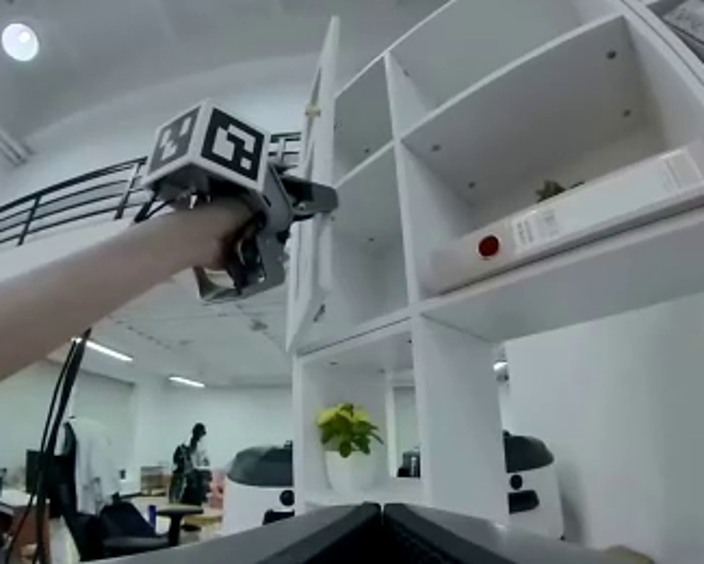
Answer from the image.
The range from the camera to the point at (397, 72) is 26.8 in.
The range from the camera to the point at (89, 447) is 43.8 in.
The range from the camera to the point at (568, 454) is 39.7 in.
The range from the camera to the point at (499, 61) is 26.6 in.
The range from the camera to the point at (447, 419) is 15.0 in.
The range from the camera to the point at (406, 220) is 18.9 in.
